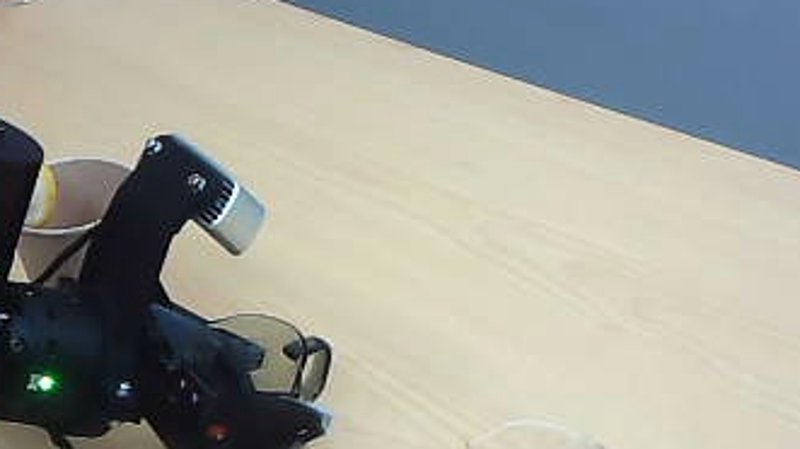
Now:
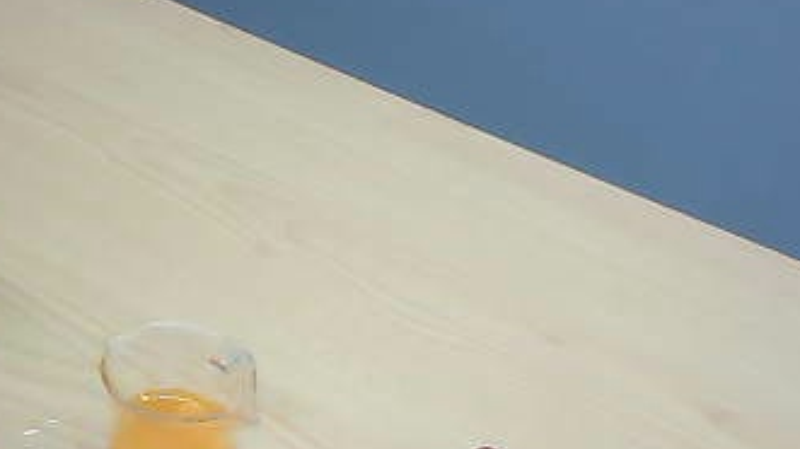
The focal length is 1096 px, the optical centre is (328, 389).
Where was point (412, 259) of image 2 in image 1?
[770, 333]
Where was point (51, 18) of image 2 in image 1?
[400, 109]
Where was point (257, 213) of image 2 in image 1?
[603, 292]
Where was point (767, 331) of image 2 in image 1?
out of view
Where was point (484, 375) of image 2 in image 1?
out of view
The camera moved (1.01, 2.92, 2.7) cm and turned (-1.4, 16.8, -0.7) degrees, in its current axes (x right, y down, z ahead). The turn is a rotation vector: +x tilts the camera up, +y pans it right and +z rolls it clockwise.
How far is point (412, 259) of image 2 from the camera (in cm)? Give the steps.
Match in image 1: (770, 333)
Lens distortion: small
Corrected for the turn = (770, 333) rotated by (1.4, -16.8, 0.7) degrees = (428, 314)
Shift in y = 314 − 259 = 55 px
Pixels from centre = 314 − 389 = -75 px
Depth = (focal length × move down − pixels from centre × move ahead) ÷ shift = (1096 × 2.92 − (-75) × 2.7) ÷ 55 = (3200.32 − (-202.5)) ÷ 55 = 3402.82 ÷ 55 = 61.9 cm
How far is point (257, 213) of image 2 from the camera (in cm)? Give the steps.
Match in image 1: (603, 292)
Lens distortion: small
Corrected for the turn = (603, 292) rotated by (1.4, -16.8, 0.7) degrees = (278, 269)
Shift in y = 269 − 213 = 56 px
Pixels from centre = 269 − 389 = -120 px
Depth = (focal length × move down − pixels from centre × move ahead) ÷ shift = (1096 × 2.92 − (-120) × 2.7) ÷ 56 = (3200.32 − (-324)) ÷ 56 = 3524.32 ÷ 56 = 62.9 cm
